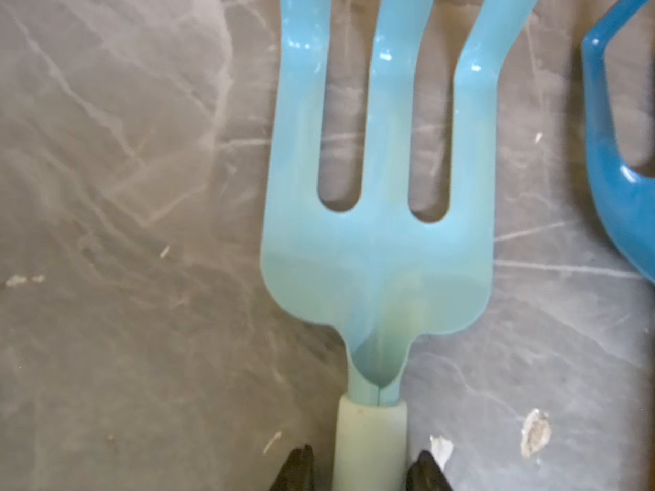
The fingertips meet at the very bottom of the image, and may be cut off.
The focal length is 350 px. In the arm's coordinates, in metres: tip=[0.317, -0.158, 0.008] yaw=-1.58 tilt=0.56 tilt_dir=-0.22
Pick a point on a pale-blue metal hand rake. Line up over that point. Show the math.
Pale-blue metal hand rake: pixel (374, 271)
Spot straight below the gripper: (355, 469)
Gap right in the picture ≈ 0.006 m
Gap up in the picture ≈ 0.050 m
Picture right, in the arm's axes = (cos(yaw), sin(yaw)) = (cos(-1.58), sin(-1.58)) = (-0.009, -1.000)
Picture up, in the arm's axes = (-sin(yaw), cos(yaw)) = (1.000, -0.009)
Move = gap right · picture right + gap up · picture up = 0.006 · (-0.009, -1.000) + 0.050 · (1.000, -0.009) = (0.050, -0.006) m
Goal = tip + move = (0.317, -0.158) + (0.050, -0.006) = (0.367, -0.164) m
Length of the move = √(0.050² + (-0.006)²) = 0.050 m
Lined up before the move (within 0.02 m)? 0.050 ≥ 0.02, so no
